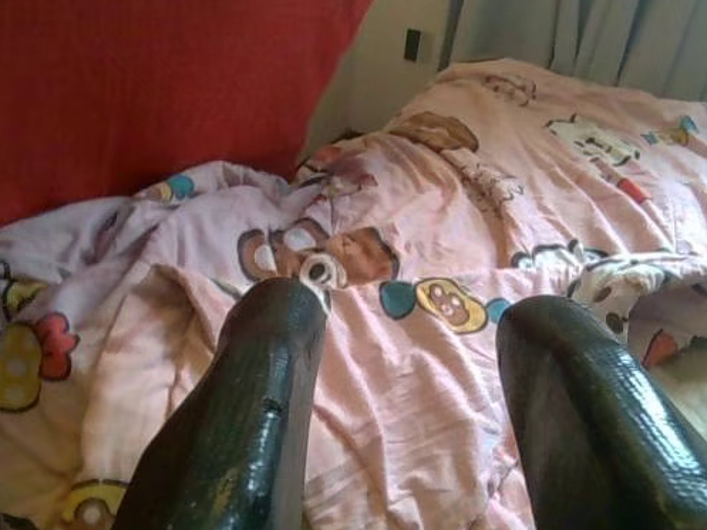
Q: I need the actual distance from pixel x=74, y=114 to pixel x=676, y=297, not the on-screen one. Report lengths in cm. Leave out the unit.
A: 59.2
Q: Estimate the camera's range to pixel x=566, y=320. Report lengths in cm. Leave out the unit.
A: 8.4
Q: From the camera, how far is pixel x=347, y=510 (cm)? Leave out the unit.
A: 39.0
Q: How far is pixel x=676, y=297 from where the picture was taken (cm)? Leave out the unit.
A: 58.7
Q: From this vantage point, how far off is pixel x=64, y=212 (cm)? Leave out the unit.
A: 53.9
Q: How far apart, point to point, are pixel x=566, y=320 and pixel x=71, y=397 (cm)? Leave out the unit.
A: 38.5
Q: How far is pixel x=44, y=341 to pixel x=347, y=510 (cm)? Leave out the unit.
A: 24.3
Q: Guess how far pixel x=74, y=114 is from the lens. Report lengths in cm. Leave out the unit.
A: 48.0
